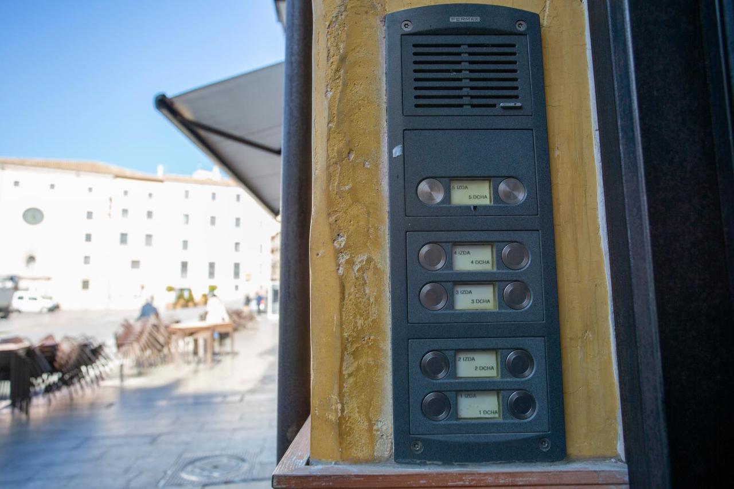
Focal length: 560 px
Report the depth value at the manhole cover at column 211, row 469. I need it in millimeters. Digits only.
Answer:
4457
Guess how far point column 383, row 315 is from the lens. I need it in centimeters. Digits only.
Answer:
198.8
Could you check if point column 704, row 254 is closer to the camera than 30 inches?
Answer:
no
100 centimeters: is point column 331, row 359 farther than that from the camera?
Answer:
yes
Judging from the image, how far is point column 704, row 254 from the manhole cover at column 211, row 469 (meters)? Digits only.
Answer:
3.913
